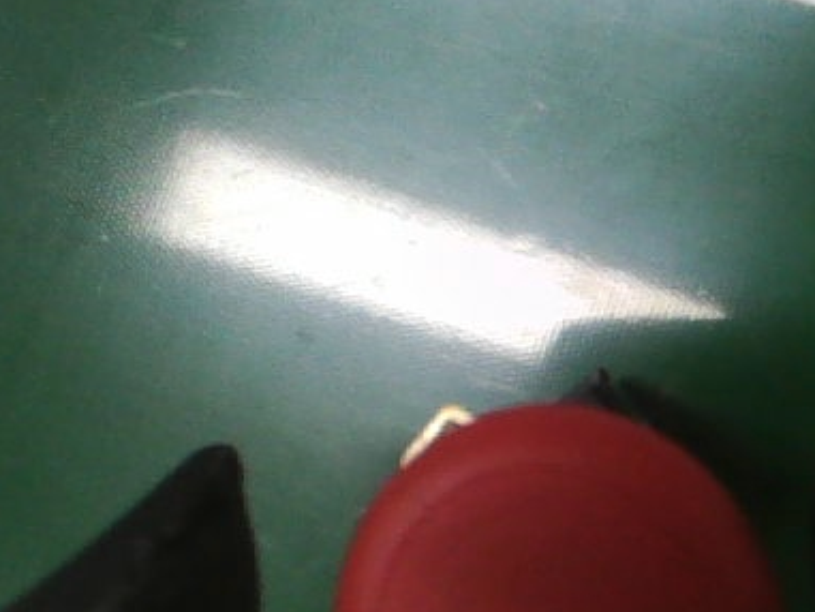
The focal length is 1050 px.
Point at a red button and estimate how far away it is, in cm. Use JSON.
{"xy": [559, 585], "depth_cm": 8.9}
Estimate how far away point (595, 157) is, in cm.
16.6
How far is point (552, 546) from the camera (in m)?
0.089
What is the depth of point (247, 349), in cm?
16.9
